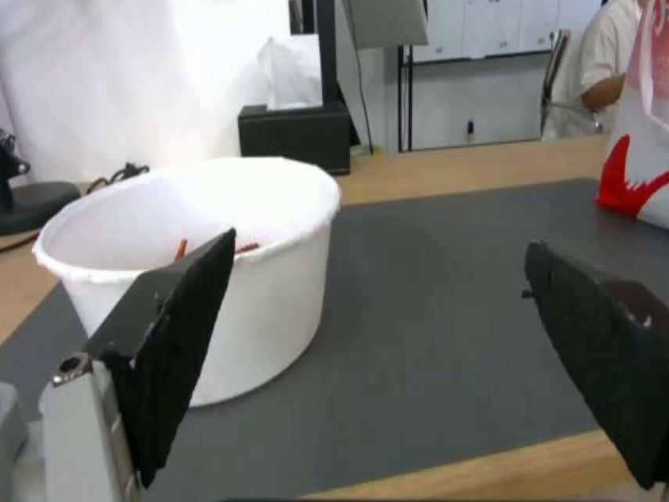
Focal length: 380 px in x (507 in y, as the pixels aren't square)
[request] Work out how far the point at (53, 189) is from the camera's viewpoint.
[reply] ~64.9 centimeters
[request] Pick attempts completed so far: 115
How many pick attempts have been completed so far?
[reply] 115 pick attempts
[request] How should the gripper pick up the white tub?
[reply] Pinch its rim gently from above and keep it upright so nothing inside spills out.
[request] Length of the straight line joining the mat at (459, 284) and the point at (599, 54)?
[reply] ~207.5 centimeters
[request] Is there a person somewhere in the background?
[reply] Yes, partly in view.
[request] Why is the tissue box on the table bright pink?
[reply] The box with the tissue sticking out is actually black, not pink.
